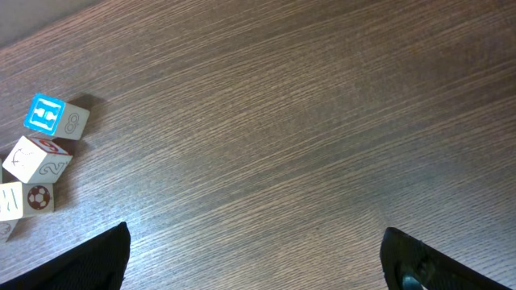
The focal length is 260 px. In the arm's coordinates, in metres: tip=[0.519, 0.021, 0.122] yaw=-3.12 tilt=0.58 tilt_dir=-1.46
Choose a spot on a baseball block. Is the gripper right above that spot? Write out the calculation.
Baseball block: at (26, 198)
Going straight down, the gripper lands at: (264, 207)
Gap right in the picture ≈ -0.195 m
Gap up in the picture ≈ 0.006 m
Picture right, in the arm's axes = (cos(yaw), sin(yaw)) = (cos(-3.12), sin(-3.12)) = (-1.000, -0.022)
Picture up, in the arm's axes = (-sin(yaw), cos(yaw)) = (0.022, -1.000)
Move = gap right · picture right + gap up · picture up = -0.195 · (-1.000, -0.022) + 0.006 · (0.022, -1.000) = (0.195, -0.002) m
Target = tip + move = (0.519, 0.021) + (0.195, -0.002) = (0.714, 0.019) m
Distance to move = √(0.195² + (-0.002)²) = 0.195 m
Lined up (within 0.02 m)? 0.195 ≥ 0.02, so no
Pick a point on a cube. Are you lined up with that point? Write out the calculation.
Cube: at (56, 118)
Going straight down, the gripper lands at: (264, 207)
Gap right in the picture ≈ -0.171 m
Gap up in the picture ≈ 0.073 m
Picture right, in the arm's axes = (cos(yaw), sin(yaw)) = (cos(-3.12), sin(-3.12)) = (-1.000, -0.022)
Picture up, in the arm's axes = (-sin(yaw), cos(yaw)) = (0.022, -1.000)
Move = gap right · picture right + gap up · picture up = -0.171 · (-1.000, -0.022) + 0.073 · (0.022, -1.000) = (0.173, -0.069) m
Target = tip + move = (0.519, 0.021) + (0.173, -0.069) = (0.692, -0.048) m
Distance to move = √(0.173² + (-0.069)²) = 0.186 m
Lined up (within 0.02 m)? 0.186 ≥ 0.02, so no
